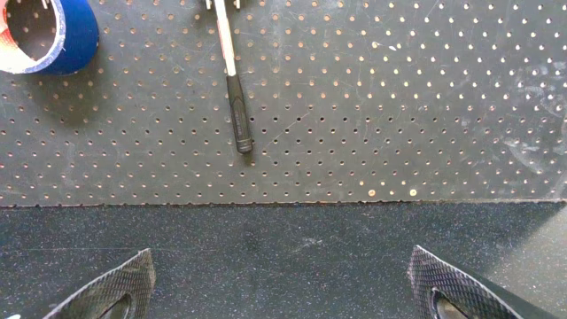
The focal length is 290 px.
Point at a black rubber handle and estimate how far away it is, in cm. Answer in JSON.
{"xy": [243, 136], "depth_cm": 31.5}
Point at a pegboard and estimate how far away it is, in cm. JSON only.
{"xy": [404, 91], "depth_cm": 31.1}
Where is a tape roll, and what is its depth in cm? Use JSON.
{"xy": [48, 27], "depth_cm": 28.0}
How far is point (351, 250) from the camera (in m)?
0.294
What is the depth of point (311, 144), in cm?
32.8
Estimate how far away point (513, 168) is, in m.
0.349
